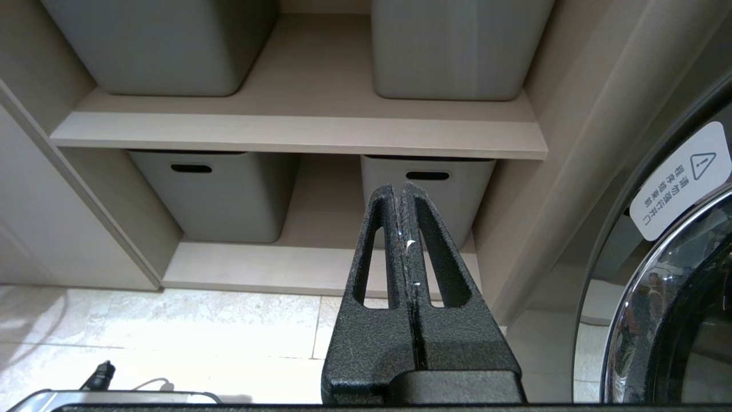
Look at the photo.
What's the 3D distance the surface at <313, 177> to the surface at <299, 391> in centimetres? Round it.
Answer: They're about 55 cm apart.
Which object lies further away from the lens, the surface at <313, 177> or the surface at <79, 153>?
Answer: The surface at <313, 177> is further away.
Compute the depth of the surface at <275, 230> in camera coordinates. [centimetres] Round it.
Answer: The depth is 87 cm.
